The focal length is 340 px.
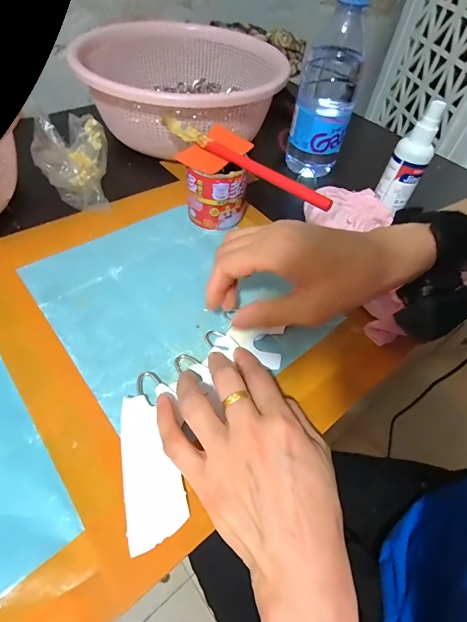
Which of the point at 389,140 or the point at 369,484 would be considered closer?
the point at 369,484

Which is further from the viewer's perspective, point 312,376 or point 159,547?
point 312,376

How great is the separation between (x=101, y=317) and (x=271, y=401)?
0.173 meters

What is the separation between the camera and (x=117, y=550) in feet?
0.657

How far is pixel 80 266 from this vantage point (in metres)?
0.336

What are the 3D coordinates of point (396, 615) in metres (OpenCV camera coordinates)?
(0.143, 0.268, 0.299)

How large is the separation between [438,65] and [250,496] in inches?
34.85

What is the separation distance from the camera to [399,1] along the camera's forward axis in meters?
0.878

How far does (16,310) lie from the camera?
30.0cm

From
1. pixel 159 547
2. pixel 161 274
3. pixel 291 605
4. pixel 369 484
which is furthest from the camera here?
pixel 369 484

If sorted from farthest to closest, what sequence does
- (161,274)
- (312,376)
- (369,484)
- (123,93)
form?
(369,484) > (123,93) > (161,274) > (312,376)

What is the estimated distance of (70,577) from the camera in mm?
191

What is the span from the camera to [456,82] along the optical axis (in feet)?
2.155

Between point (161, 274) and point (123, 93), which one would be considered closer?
point (161, 274)

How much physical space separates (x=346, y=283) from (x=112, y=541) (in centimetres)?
21.4

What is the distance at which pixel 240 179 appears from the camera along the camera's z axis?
0.348 meters

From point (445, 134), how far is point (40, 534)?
2.963 ft

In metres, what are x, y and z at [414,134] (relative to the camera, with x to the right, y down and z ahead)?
(0.190, -0.185, 0.356)

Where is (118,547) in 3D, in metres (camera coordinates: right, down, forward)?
(-0.068, 0.140, 0.202)

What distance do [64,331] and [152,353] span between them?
0.079 meters

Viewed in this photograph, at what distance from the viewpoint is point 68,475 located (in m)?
0.222

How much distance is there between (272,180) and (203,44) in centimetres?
39.4

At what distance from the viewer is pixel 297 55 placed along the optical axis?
61.5 centimetres
